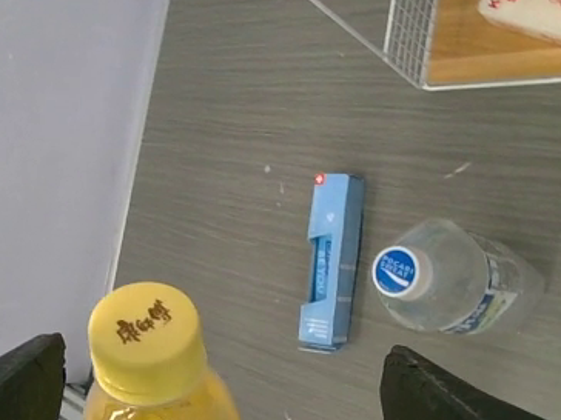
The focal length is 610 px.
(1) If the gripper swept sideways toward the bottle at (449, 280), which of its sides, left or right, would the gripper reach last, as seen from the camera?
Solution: right
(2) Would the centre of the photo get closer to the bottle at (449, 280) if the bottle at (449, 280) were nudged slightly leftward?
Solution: yes
